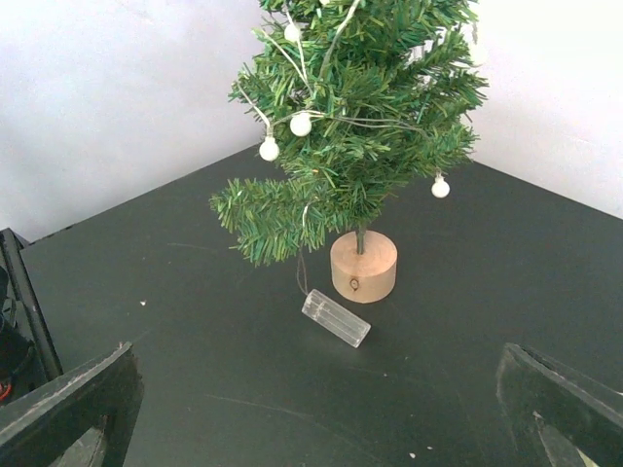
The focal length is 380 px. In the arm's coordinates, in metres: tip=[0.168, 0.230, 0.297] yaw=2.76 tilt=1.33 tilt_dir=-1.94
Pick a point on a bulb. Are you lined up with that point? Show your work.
Bulb: pixel (440, 189)
Where the gripper would land, going straight down: below the image
Offset right in the image ≈ 0.105 m
Offset up in the image ≈ 0.239 m
Image right, in the arm's axes = (cos(yaw), sin(yaw)) = (cos(2.76), sin(2.76)) = (-0.928, 0.372)
Image up, in the arm's axes = (-sin(yaw), cos(yaw)) = (-0.372, -0.928)
Move = offset right × image right + offset up × image up = 0.105 × (-0.928, 0.372) + 0.239 × (-0.372, -0.928) = (-0.186, -0.183) m
Goal = tip + move = (0.168, 0.230) + (-0.186, -0.183) = (-0.018, 0.047) m
Length of the move = √((-0.186)² + (-0.183)²) = 0.261 m
Lined up (within 0.02 m)? 0.261 ≥ 0.02, so no
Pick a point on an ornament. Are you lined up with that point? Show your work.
Ornament: pixel (302, 121)
Where the gripper would land, going straight down: below the image
Offset right in the image ≈ -0.012 m
Offset up in the image ≈ 0.206 m
Image right, in the arm's axes = (cos(yaw), sin(yaw)) = (cos(2.76), sin(2.76)) = (-0.928, 0.372)
Image up, in the arm's axes = (-sin(yaw), cos(yaw)) = (-0.372, -0.928)
Move = offset right × image right + offset up × image up = -0.012 × (-0.928, 0.372) + 0.206 × (-0.372, -0.928) = (-0.065, -0.196) m
Goal = tip + move = (0.168, 0.230) + (-0.065, -0.196) = (0.103, 0.034) m
Length of the move = √((-0.065)² + (-0.196)²) = 0.206 m
Lined up (within 0.02 m)? 0.206 ≥ 0.02, so no
